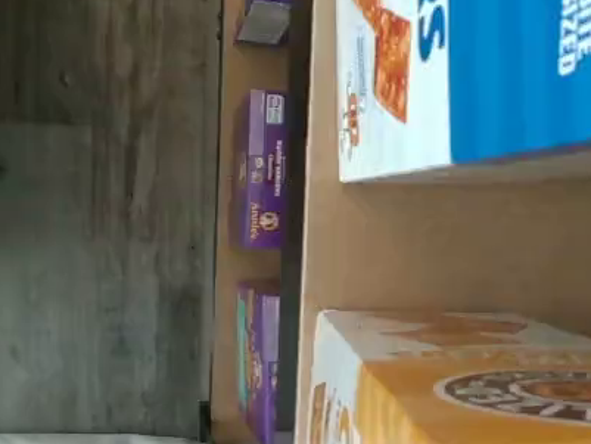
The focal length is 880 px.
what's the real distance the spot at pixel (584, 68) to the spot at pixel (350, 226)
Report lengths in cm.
About 19.7 centimeters.

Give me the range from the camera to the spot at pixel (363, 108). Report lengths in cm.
About 27.8 centimeters.

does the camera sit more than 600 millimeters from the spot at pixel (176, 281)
Yes.

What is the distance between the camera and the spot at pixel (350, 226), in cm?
About 32.5 centimeters.

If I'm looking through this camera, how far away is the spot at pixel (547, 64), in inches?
About 5.7 inches.

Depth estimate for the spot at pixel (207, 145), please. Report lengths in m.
About 1.041 meters.

